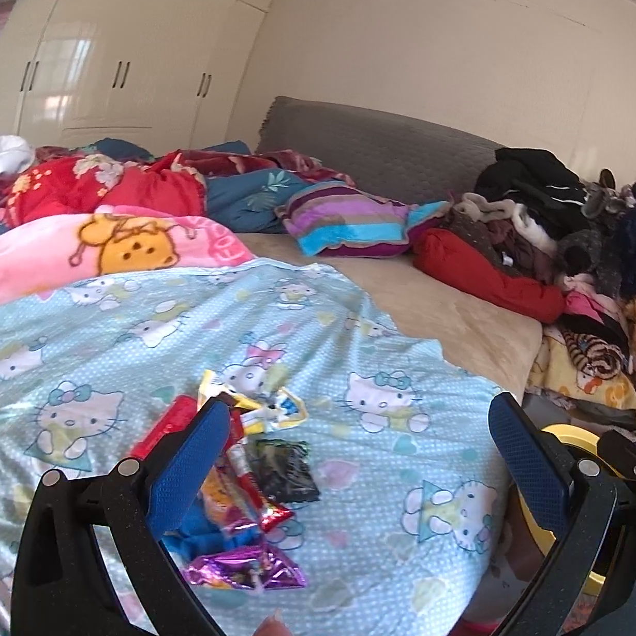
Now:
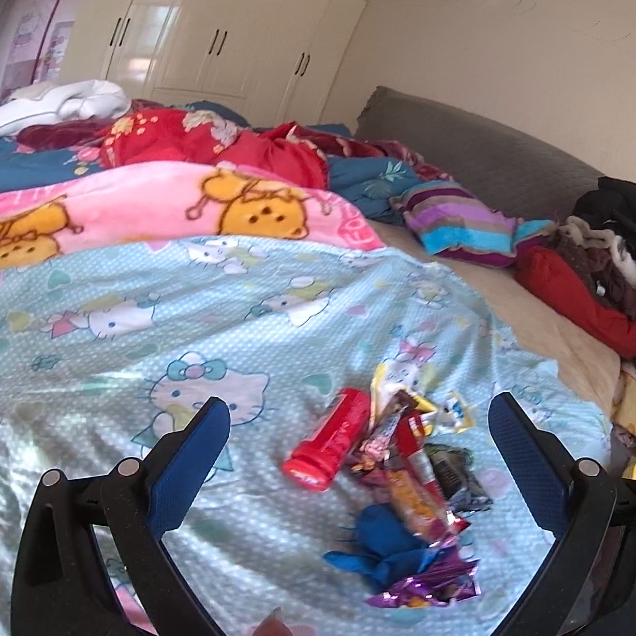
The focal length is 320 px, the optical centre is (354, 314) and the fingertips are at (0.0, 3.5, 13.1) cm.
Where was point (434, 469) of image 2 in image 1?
[252, 462]
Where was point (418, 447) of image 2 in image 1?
[234, 442]
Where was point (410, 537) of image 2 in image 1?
[207, 521]
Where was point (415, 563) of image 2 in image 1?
[217, 546]
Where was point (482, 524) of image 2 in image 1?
[317, 515]
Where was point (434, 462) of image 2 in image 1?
[259, 456]
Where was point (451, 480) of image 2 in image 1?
[265, 472]
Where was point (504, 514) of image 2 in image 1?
[345, 505]
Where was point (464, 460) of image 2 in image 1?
[292, 452]
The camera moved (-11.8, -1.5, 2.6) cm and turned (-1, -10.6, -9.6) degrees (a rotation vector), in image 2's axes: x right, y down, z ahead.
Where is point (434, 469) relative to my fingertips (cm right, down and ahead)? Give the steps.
Same point in image 1: (252, 462)
Lens distortion: too large to triangulate
Estimated depth ~ 22.6 cm
Right of the camera ~ 6.3 cm
Down from the camera ~ 12.2 cm
Offset = (right, down, depth) - fingertips = (6.3, 12.2, 22.6) - (0.0, 3.5, 13.1) = (6.3, 8.7, 9.5) cm
Between the fingers? no
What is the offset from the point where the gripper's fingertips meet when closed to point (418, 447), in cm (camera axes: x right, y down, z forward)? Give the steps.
Same point in image 1: (234, 442)
Lens distortion: too large to triangulate
Estimated depth ~ 22.3 cm
Right of the camera ~ 4.8 cm
Down from the camera ~ 10.0 cm
Offset = (right, down, depth) - fingertips = (4.8, 10.0, 22.3) - (0.0, 3.5, 13.1) = (4.8, 6.5, 9.2) cm
Between the fingers? no
